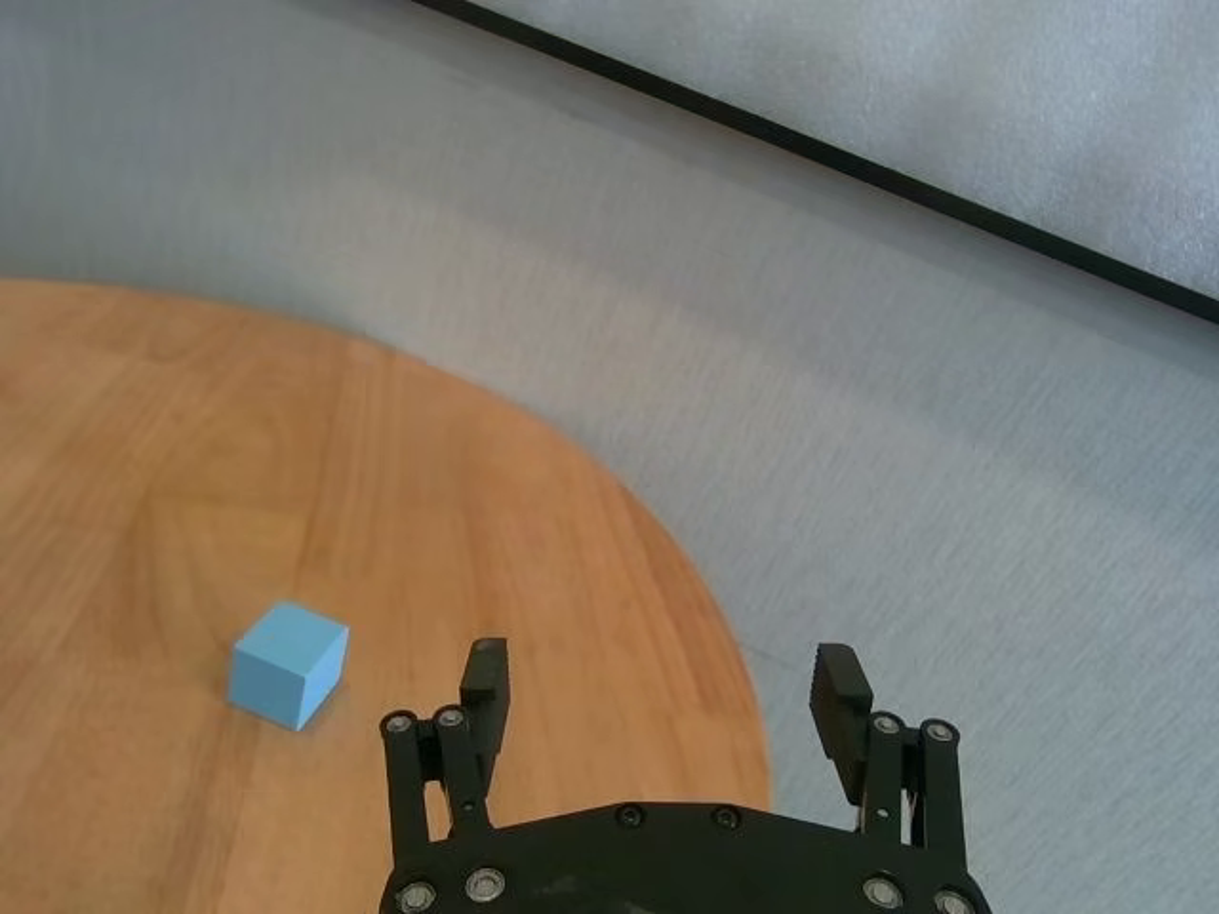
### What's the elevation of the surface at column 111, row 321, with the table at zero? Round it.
0 cm

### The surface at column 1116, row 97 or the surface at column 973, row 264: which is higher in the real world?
the surface at column 1116, row 97

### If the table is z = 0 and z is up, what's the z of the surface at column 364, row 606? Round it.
0 cm

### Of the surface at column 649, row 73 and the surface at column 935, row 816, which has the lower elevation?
the surface at column 935, row 816

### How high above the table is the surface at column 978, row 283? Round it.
20 cm

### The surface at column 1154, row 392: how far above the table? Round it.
18 cm

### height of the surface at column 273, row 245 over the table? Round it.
4 cm

